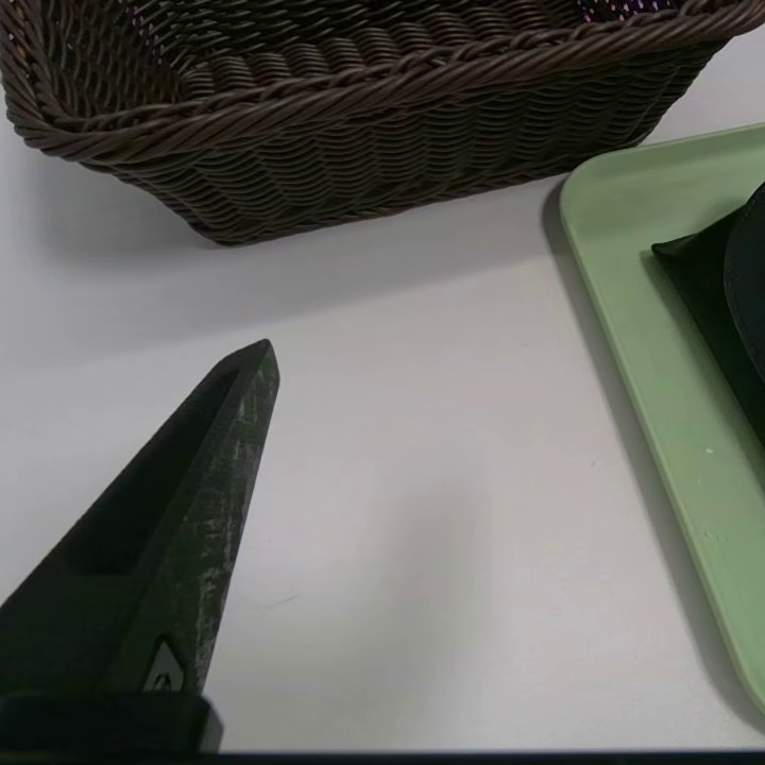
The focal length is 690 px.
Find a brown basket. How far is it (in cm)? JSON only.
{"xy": [300, 115], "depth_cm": 23.5}
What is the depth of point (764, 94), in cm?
37.3
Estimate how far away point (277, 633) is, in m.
0.244
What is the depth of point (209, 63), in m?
0.380
